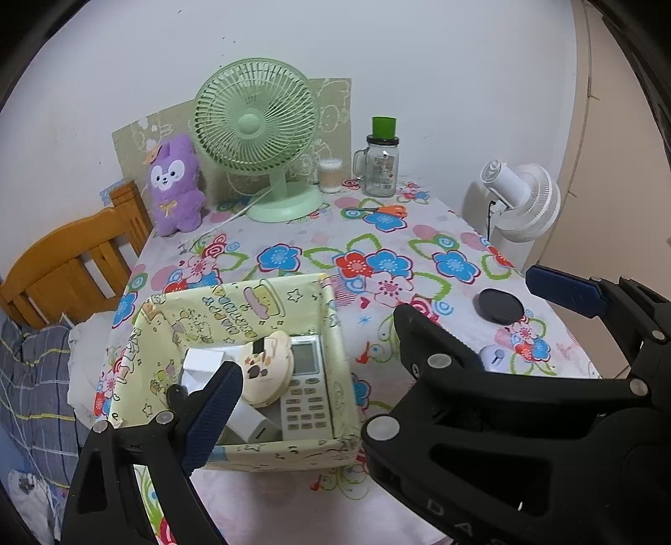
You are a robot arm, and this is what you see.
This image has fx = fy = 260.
> how far away is the spot at (165, 429) from the camera in this shot
Measure in centimetres. Reply in plain English.
The camera is 6.1 centimetres from the spot at (165, 429).
> Give me the depth of the spot at (446, 136). Measure in centimetres. Reply in plain English.
I'd say 62.8 centimetres.
> From the spot at (165, 429), how far is the spot at (245, 229)? Measure in centimetres. Reply in plain English.
Looks like 47.4 centimetres.
> Estimate the camera's range to the spot at (299, 272). Measure in centimetres. Reply in plain English.
Depth: 38.6 centimetres.
> Which is at a greater distance from the camera, the spot at (186, 240) or the spot at (440, 170)? Reply in plain English.
The spot at (440, 170) is further.
> quick check: the spot at (245, 229) or the spot at (490, 208) closer to cam? Reply in plain English.
That's the spot at (245, 229).
> From the spot at (490, 208), how far is the spot at (186, 240)? Measure in centimetres. Reply in plain English.
I'd say 83.4 centimetres.
